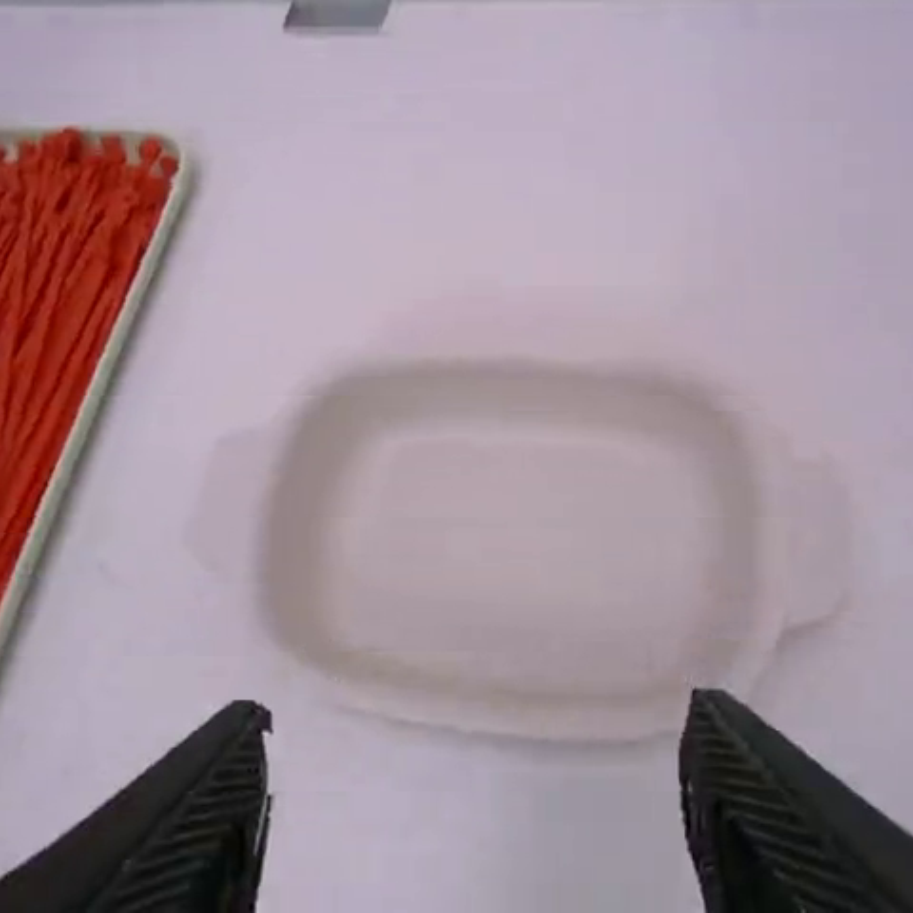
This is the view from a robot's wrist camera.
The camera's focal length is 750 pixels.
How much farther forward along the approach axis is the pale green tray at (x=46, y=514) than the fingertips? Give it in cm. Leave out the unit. 21.7
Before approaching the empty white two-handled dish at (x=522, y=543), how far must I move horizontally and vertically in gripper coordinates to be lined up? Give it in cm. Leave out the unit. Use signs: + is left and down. [-1.8, +9.0]
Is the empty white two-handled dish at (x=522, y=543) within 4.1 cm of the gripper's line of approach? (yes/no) No
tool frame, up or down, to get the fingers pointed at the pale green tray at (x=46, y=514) down
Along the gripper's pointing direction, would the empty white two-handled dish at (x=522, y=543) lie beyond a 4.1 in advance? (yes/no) Yes
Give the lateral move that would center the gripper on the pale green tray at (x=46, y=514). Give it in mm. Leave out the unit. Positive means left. +192
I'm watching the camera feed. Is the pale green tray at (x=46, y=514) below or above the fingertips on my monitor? Above
